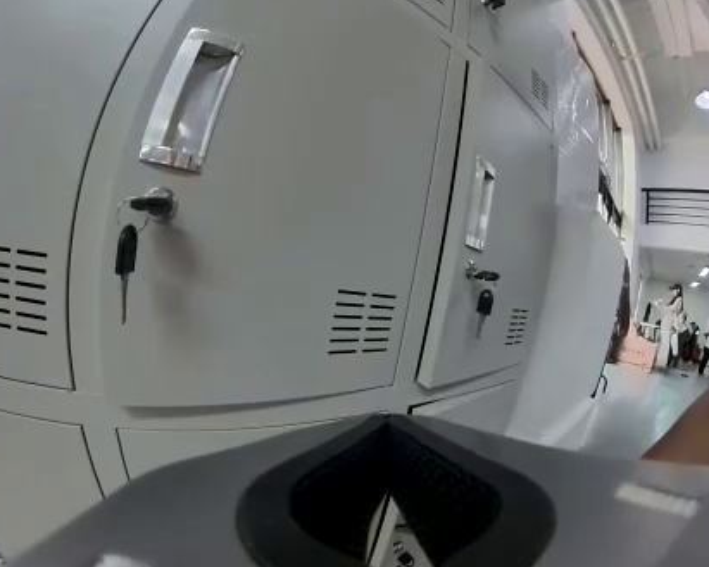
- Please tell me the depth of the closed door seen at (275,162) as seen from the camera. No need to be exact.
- 19 centimetres
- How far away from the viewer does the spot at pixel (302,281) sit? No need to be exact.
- 21 centimetres
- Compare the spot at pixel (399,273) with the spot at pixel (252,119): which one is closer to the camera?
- The spot at pixel (252,119)
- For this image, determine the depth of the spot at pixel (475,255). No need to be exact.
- 29 centimetres
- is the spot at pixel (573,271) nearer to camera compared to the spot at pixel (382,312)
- No
